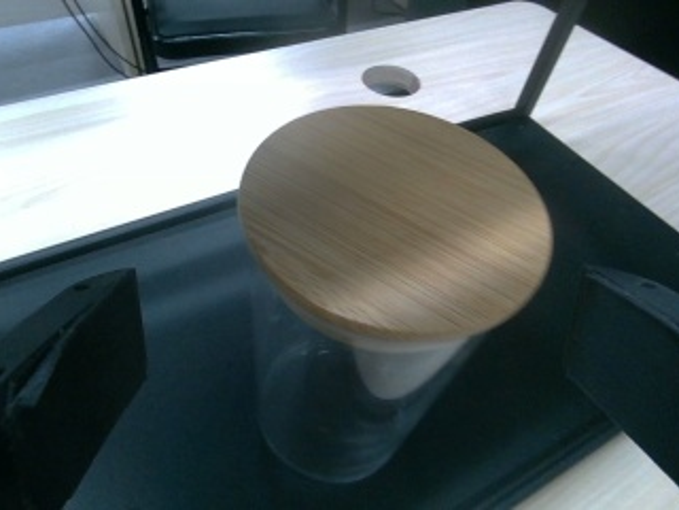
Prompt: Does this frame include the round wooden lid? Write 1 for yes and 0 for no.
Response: 1

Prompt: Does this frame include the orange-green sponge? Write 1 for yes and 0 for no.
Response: 0

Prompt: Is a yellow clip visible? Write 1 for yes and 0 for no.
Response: 0

